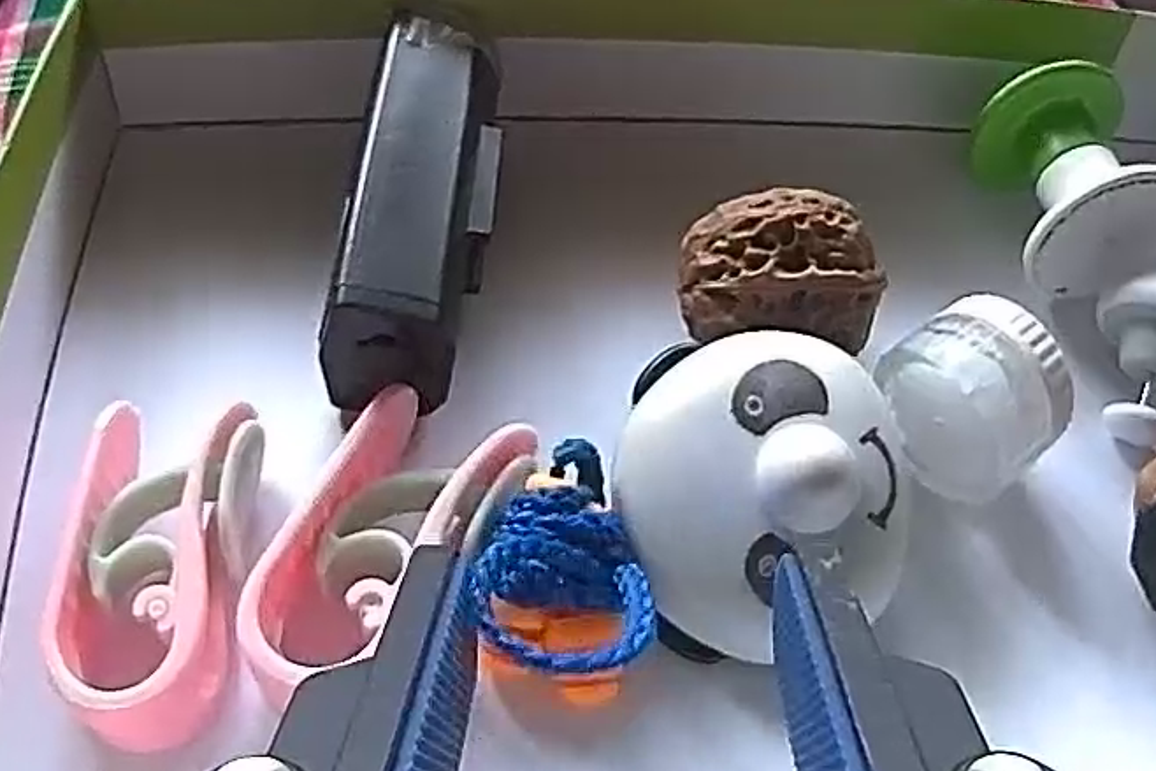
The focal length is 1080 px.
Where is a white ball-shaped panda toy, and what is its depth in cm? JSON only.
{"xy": [754, 443], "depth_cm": 13.7}
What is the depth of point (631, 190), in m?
0.194
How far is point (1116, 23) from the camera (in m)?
0.196
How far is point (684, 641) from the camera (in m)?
0.141
